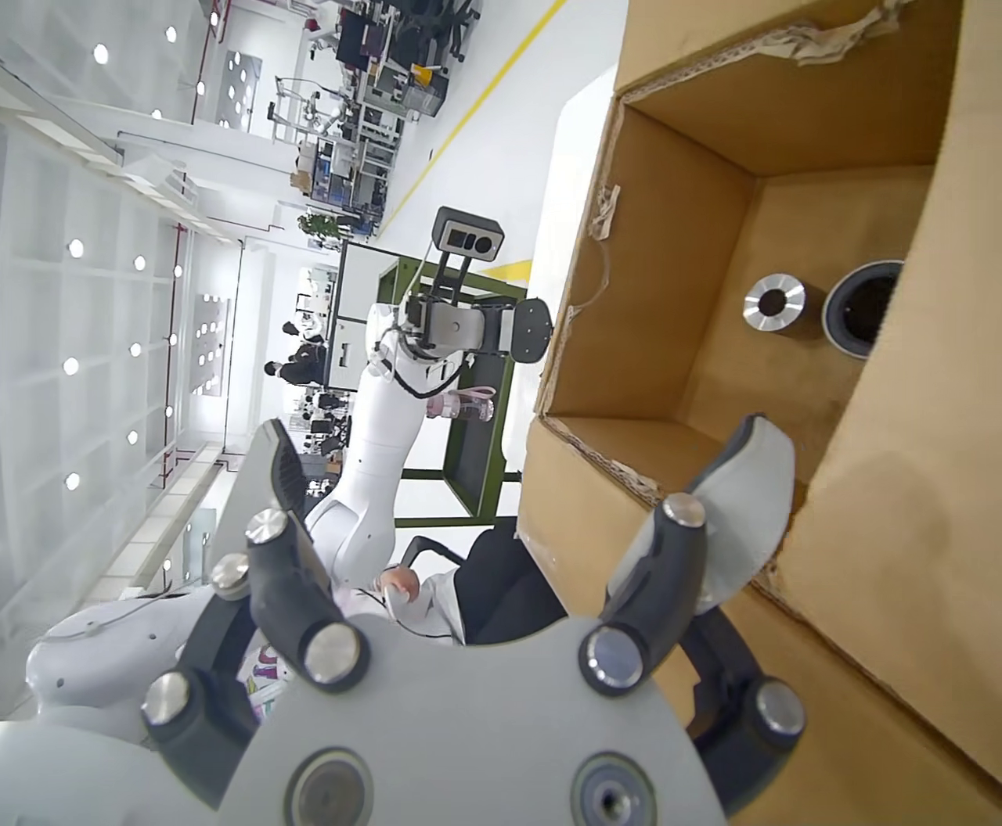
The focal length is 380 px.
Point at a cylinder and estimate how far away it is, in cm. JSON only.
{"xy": [784, 305], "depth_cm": 24.3}
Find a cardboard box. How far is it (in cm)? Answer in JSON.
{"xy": [823, 159], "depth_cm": 22.1}
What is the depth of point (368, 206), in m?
5.200
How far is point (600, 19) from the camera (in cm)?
153.9
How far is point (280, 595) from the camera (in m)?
0.064
